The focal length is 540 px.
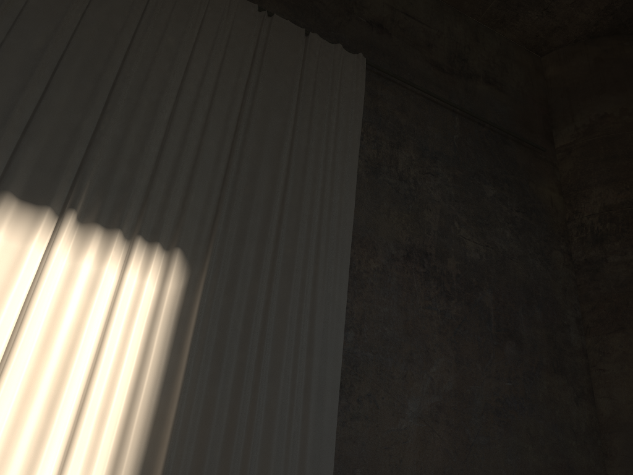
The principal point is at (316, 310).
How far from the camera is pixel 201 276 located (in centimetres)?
545

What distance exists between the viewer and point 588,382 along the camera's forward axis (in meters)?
7.55

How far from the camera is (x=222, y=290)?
5.52 meters

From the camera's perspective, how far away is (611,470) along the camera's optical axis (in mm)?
6959

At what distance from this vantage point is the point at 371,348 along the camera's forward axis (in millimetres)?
6196

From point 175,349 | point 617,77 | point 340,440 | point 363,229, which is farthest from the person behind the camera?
point 617,77

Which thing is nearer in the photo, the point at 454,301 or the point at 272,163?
the point at 272,163

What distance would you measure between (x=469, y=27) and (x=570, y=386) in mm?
6965

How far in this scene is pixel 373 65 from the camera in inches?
324

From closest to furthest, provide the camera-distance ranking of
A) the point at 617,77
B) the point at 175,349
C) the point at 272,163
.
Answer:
the point at 175,349, the point at 272,163, the point at 617,77

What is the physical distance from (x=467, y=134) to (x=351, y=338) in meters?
4.55

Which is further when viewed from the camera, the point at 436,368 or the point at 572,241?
the point at 572,241

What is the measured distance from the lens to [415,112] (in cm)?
838

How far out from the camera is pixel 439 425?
6.16 m

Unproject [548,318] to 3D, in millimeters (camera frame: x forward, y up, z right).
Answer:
(7732, -111, 3295)

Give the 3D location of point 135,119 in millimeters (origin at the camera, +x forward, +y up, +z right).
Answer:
(5870, 2073, -1961)

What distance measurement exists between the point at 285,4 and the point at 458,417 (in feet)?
21.1

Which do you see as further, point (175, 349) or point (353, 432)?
point (353, 432)

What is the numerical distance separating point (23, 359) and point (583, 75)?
413 inches

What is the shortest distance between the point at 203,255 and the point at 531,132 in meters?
6.90

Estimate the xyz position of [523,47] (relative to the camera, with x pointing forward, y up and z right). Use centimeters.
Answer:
(1079, 524, 411)

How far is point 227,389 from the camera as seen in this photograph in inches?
200

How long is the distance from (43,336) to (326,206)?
11.3ft
